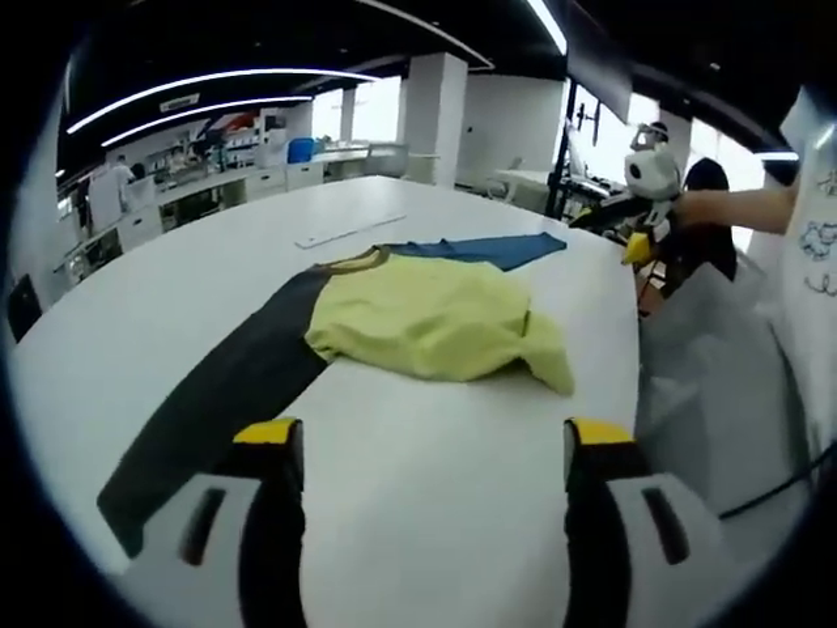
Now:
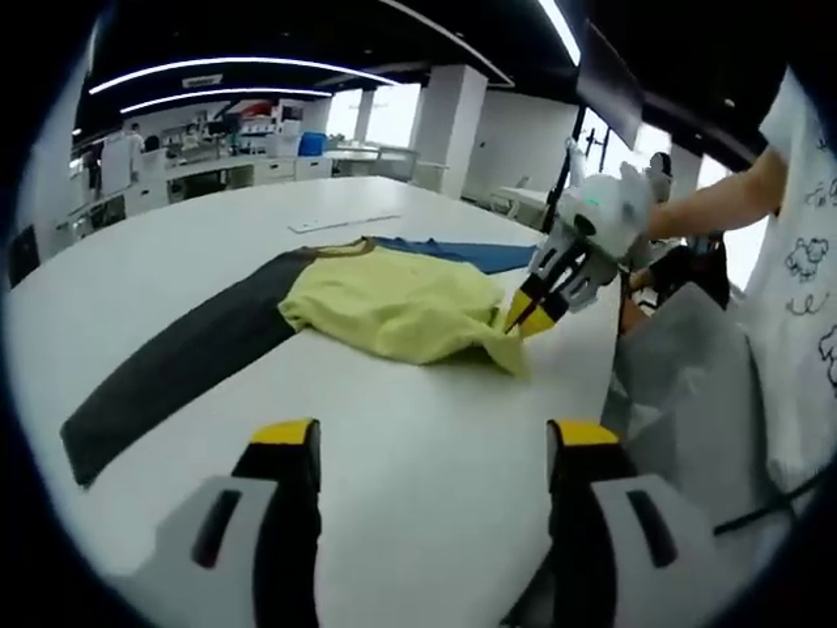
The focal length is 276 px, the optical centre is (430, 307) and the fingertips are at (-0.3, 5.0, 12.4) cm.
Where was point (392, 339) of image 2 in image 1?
[431, 357]
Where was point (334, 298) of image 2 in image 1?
[361, 320]
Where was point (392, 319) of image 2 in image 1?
[427, 335]
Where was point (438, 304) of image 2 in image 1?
[471, 313]
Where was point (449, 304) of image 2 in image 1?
[481, 312]
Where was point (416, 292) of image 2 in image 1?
[443, 301]
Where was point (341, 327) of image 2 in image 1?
[375, 351]
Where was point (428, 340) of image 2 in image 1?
[468, 354]
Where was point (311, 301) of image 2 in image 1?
[339, 327]
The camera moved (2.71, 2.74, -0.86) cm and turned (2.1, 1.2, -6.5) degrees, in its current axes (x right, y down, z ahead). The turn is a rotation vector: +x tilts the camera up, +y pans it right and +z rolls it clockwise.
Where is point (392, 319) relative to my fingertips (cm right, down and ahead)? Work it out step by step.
Match in image 1: (427, 335)
Lens distortion: small
With the camera's turn undone = (427, 335) rotated by (-2.1, -1.2, 6.5) degrees = (417, 344)
Parallax in x = 417 − 392 = 25 px
Pixels from centre = 417 − 430 = -13 px
Depth = (focal length × move right − pixels from centre × move ahead) ÷ parallax = (276 × 2.71 − (-13) × (-0.86)) ÷ 25 = (747.96 − 11.18) ÷ 25 = 736.78 ÷ 25 = 29.5 cm
Right of the camera = (x − centre x) × depth ÷ focal length = (392 − 430) × 29.5 ÷ 276 = -4.1 cm
Down from the camera = (y − centre y) × depth ÷ focal length = (319 − 307) × 29.5 ÷ 276 = 1.3 cm
Offset = (right, down, depth) − fingertips = (-4.1, 1.3, 29.5) − (-0.3, 5.0, 12.4) = (-3.8, -3.7, 17.1) cm
Between the fingers? no
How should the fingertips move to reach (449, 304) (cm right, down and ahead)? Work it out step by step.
Match in image 1: (481, 312)
Lens distortion: small
With the camera's turn undone = (481, 312) rotated by (-2.1, -1.2, 6.5) degrees = (474, 327)
Parallax in x = 474 − 449 = 25 px
Pixels from centre = 474 − 430 = 44 px
Depth = (focal length × move right − pixels from centre × move ahead) ÷ parallax = (276 × 2.71 − 44 × (-0.86)) ÷ 25 = (747.96 − (-37.84)) ÷ 25 = 785.8 ÷ 25 = 31.4 cm
Right of the camera = (x − centre x) × depth ÷ focal length = (449 − 430) × 31.4 ÷ 276 = 2.2 cm
Down from the camera = (y − centre y) × depth ÷ focal length = (304 − 307) × 31.4 ÷ 276 = -0.3 cm
Offset = (right, down, depth) − fingertips = (2.2, -0.3, 31.4) − (-0.3, 5.0, 12.4) = (2.5, -5.3, 19.0) cm
Between the fingers? no
